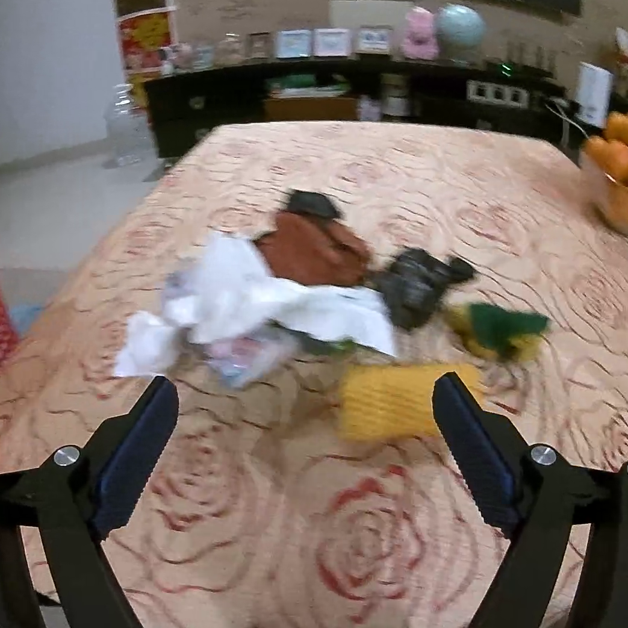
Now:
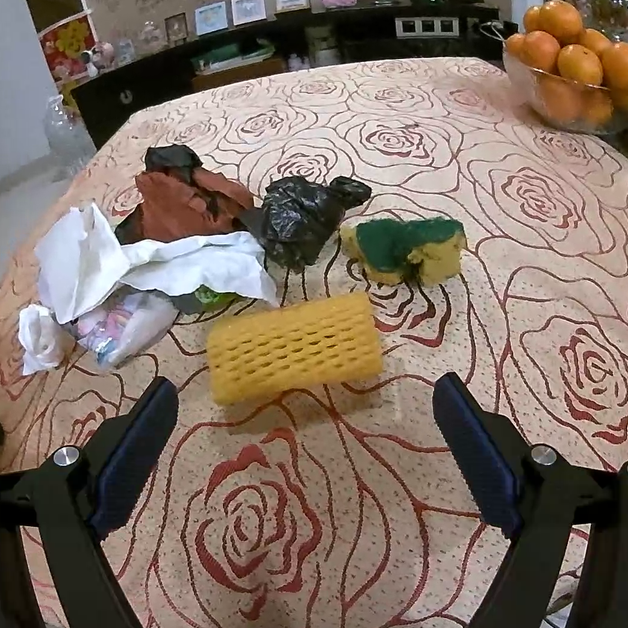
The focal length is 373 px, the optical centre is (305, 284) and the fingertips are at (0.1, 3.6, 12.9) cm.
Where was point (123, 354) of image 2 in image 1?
[249, 381]
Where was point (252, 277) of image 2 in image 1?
[383, 334]
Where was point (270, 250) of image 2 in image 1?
[396, 312]
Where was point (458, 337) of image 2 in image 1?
[532, 408]
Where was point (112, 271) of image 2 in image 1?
[263, 306]
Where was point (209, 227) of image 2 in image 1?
[336, 277]
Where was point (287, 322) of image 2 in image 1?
[413, 379]
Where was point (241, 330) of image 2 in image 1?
[375, 380]
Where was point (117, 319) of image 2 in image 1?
[247, 347]
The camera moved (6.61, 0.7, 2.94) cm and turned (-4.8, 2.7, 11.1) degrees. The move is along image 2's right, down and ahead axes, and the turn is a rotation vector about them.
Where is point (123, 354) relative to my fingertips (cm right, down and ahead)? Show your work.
Same point in image 1: (249, 381)
Lens distortion: too large to triangulate
Depth ~ 18.4 cm
Right of the camera ~ -10.0 cm
Down from the camera ~ 3.8 cm
Offset = (right, down, depth) - fingertips = (-10.0, 3.8, 18.4) - (0.1, 3.6, 12.9) = (-10.1, 0.2, 5.5) cm
Would the fingertips close on that exact spot? no
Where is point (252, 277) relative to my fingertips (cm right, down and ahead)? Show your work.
Same point in image 1: (383, 334)
Lens distortion: small
With the camera's turn undone = (383, 334) rotated by (4.8, -2.7, -11.1) degrees = (370, 288)
Shift in x = 370 - 252 = 118 px
Pixels from centre = 370 - 305 = 65 px
Depth = (focal length * move right - pixels from centre * move ahead) / shift = (373 * 6.61 - 65 * 2.94) / 118 = (2465.53 - 191.1) / 118 = 2274.43 / 118 = 19.3 cm
Right of the camera = (x - centre x) * depth / focal length = (252 - 305) * 19.3 / 373 = -2.7 cm
Down from the camera = (y - centre y) * depth / focal length = (277 - 284) * 19.3 / 373 = -0.4 cm
Offset = (right, down, depth) - fingertips = (-2.7, -0.4, 19.3) - (0.1, 3.6, 12.9) = (-2.8, -4.0, 6.4) cm
Would the fingertips close on that exact spot? no
